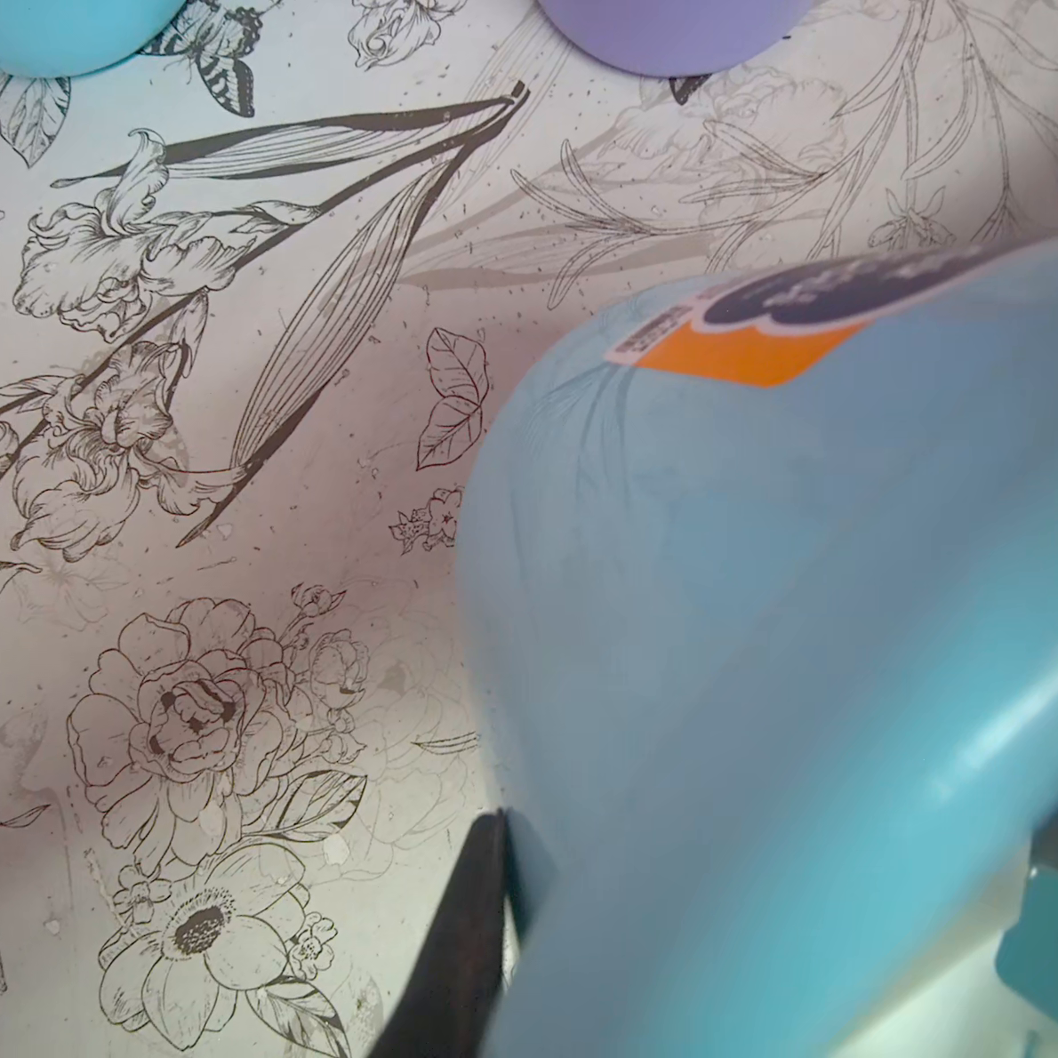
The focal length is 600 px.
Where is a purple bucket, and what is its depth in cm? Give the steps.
Pixel: (656, 33)
Edge pixels: (564, 33), (785, 33)
Apparent span = 785 − 564 = 221 px
Physical span ≈ 11.1 cm
Depth = focal length × physical span / apparent span = 600 × 11.1 / 221 = 30.1 cm
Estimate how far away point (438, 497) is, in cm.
27.9
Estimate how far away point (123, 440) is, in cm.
28.9
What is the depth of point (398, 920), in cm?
25.5
